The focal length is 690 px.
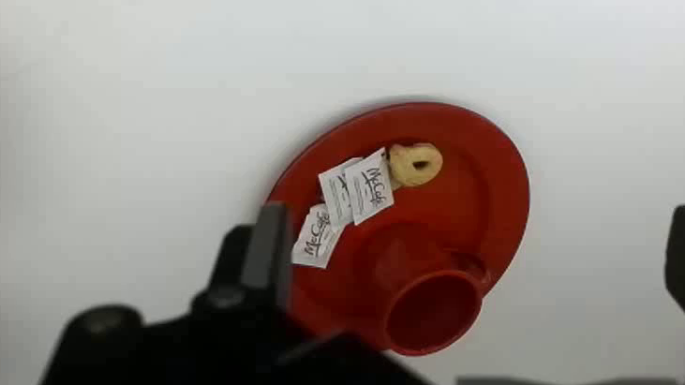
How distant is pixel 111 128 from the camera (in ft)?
1.647

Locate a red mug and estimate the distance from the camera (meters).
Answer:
(435, 311), 0.605 meters

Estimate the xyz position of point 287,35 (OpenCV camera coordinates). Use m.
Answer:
(-0.041, -0.117, 0.505)

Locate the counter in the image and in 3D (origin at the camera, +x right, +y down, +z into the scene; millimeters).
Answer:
(121, 89), at (-158, -74, 490)

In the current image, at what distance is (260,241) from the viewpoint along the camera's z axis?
0.462ft

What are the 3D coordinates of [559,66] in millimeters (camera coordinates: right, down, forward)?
(187, -108, 584)

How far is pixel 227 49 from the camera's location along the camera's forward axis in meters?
0.497

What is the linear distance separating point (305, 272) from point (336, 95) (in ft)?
0.536

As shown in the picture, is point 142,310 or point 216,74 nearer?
point 216,74

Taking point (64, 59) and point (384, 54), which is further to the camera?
point (384, 54)

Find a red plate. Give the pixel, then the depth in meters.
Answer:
[469,136], 0.582 meters

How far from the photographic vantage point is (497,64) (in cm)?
56.7

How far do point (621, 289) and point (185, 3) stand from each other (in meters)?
0.543

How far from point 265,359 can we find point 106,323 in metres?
0.026

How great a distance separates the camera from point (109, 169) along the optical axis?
51.7 centimetres

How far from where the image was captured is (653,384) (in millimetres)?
838

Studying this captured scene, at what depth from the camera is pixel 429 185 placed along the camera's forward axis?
1.986 feet

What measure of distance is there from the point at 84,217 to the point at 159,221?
5.6 cm

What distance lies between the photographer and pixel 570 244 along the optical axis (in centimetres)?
68.9
